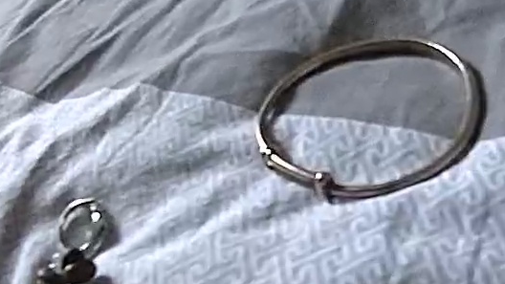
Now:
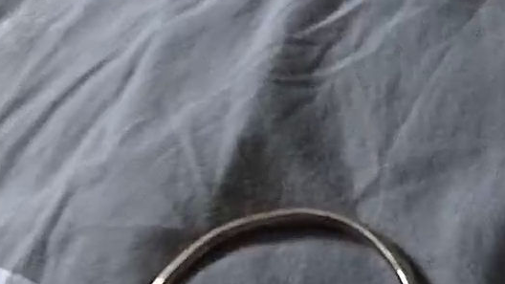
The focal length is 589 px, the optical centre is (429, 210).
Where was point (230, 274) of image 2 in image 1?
[342, 75]
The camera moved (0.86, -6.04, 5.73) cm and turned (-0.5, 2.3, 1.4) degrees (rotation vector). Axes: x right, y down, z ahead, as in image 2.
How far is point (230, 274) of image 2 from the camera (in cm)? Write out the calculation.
Match in image 1: (342, 75)
Lens distortion: too large to triangulate
Depth by eye ≈ 13.0 cm
